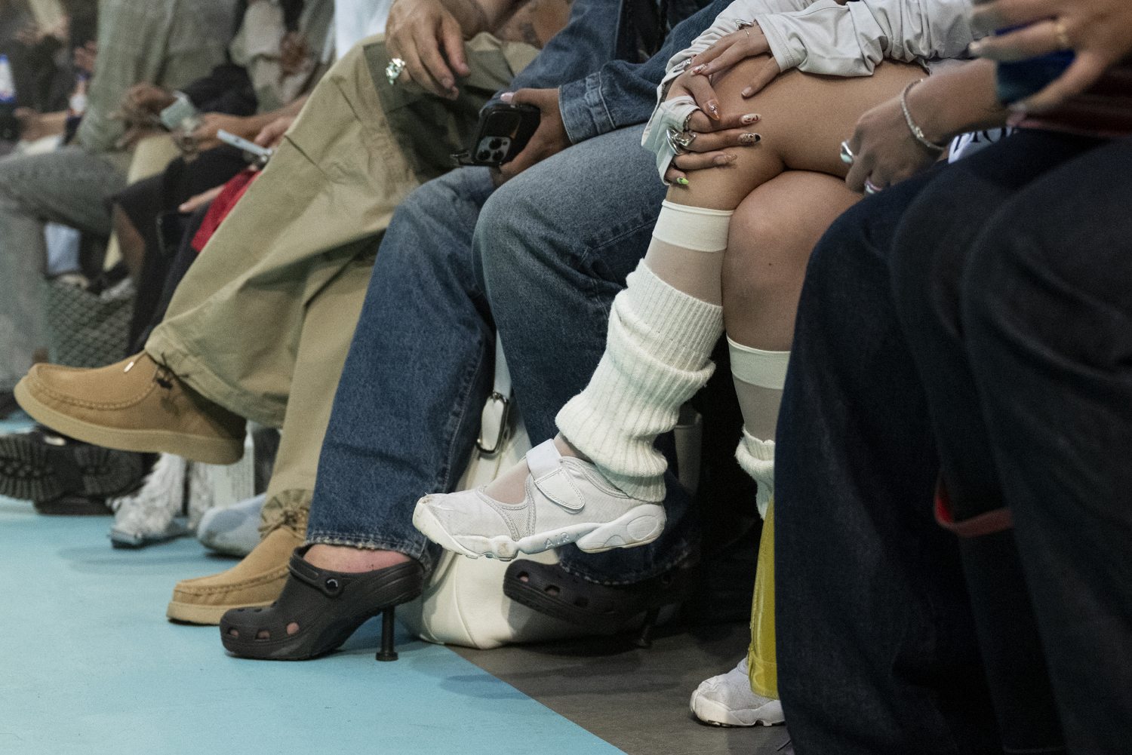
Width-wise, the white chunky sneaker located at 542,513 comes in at 0.10 m.
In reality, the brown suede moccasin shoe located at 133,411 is 0.13 m wide.
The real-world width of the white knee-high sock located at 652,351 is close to 0.11 m.
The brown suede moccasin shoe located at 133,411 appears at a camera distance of 2.29 m.
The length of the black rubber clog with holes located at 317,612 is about 0.24 m.
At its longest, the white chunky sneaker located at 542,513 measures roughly 0.24 m.
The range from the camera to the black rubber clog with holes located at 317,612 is 1.98 m.
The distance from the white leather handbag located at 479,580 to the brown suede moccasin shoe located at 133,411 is 0.55 m.
